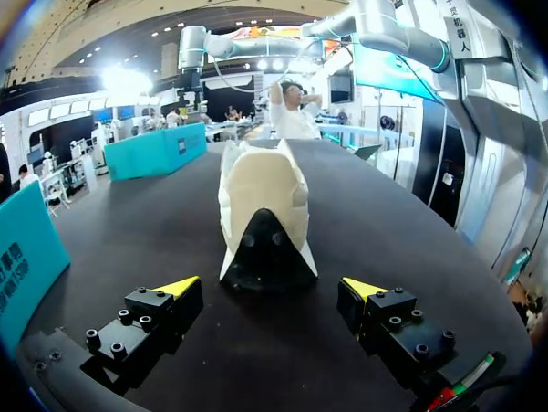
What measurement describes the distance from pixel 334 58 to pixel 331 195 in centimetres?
616.8

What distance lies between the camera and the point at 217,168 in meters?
0.56

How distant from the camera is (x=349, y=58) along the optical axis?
397.4 centimetres

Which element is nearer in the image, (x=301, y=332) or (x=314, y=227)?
(x=301, y=332)

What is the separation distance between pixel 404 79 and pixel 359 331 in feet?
5.31

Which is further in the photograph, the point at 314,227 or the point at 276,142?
the point at 276,142

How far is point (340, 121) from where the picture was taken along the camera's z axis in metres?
4.82

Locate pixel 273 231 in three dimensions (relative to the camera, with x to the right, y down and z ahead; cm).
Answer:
(-0.1, 1.7, 12.8)

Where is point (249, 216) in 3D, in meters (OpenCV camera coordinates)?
(-0.017, 0.007, 0.129)

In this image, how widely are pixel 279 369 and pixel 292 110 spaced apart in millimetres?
1680

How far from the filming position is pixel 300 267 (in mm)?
155

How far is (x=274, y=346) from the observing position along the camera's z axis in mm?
117

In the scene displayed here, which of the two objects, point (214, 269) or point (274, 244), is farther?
point (214, 269)

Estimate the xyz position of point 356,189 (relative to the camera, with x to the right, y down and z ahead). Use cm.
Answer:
(18.0, -3.6, 39.0)

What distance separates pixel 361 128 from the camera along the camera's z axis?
80.58 inches

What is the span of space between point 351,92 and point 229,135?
12.755 feet

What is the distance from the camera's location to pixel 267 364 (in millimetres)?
103

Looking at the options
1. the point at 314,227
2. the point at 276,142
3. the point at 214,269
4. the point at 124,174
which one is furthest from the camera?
the point at 276,142

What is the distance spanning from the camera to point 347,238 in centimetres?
23.8

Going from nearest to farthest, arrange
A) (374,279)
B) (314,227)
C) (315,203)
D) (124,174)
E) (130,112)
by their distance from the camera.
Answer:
1. (374,279)
2. (314,227)
3. (315,203)
4. (124,174)
5. (130,112)

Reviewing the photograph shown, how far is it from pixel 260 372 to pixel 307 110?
1870 mm

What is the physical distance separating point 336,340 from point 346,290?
0.214ft

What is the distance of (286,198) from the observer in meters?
0.13
